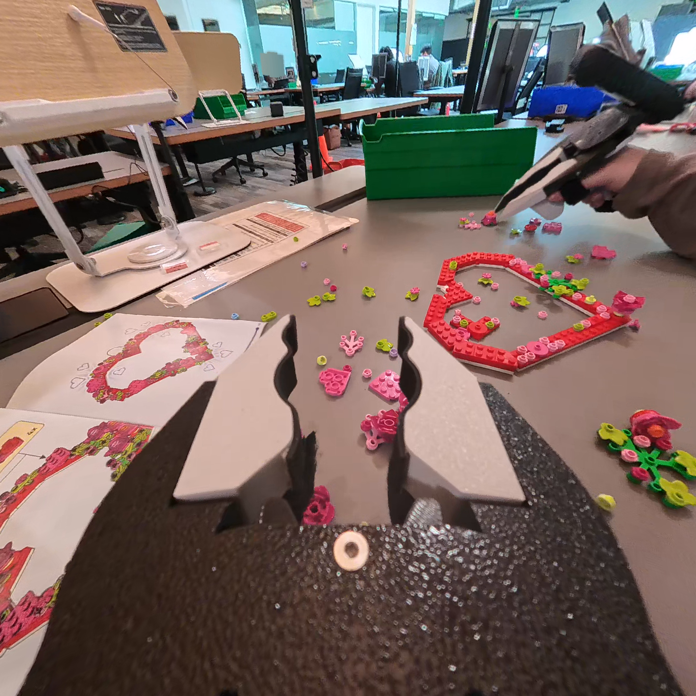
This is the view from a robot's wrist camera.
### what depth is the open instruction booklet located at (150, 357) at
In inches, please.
I'd say 10.0 in.

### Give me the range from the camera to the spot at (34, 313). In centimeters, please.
The spot at (34, 313) sits about 32.2 cm away.

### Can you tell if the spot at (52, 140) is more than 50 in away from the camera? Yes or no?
Yes.

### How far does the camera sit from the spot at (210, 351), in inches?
About 10.3 in.

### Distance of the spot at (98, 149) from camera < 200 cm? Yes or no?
No.

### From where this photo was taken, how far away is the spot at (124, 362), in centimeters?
Its depth is about 25.0 cm.

